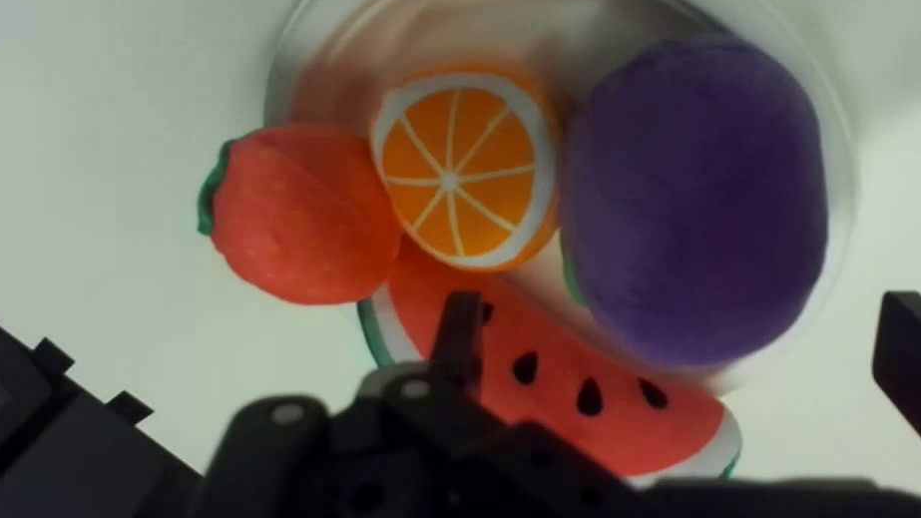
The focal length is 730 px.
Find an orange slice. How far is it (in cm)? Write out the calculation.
Pixel: (451, 164)
Endpoints: (453, 70), (480, 271)
Span in the image = √((480 − 453)² + (271 − 70)²) = 203 px
True span ≈ 5.4 cm
Distance from the camera = focal length × true span ÷ span in the image = 730 × 5.4 ÷ 203 = 19.4 cm
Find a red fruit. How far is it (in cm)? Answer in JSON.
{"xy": [306, 214], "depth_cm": 18.8}
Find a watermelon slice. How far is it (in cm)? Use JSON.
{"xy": [581, 403], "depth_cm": 22.4}
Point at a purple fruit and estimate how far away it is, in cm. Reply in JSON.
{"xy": [695, 204], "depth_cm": 15.9}
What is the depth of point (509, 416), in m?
0.218
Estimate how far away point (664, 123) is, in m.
0.161
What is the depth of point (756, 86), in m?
0.161
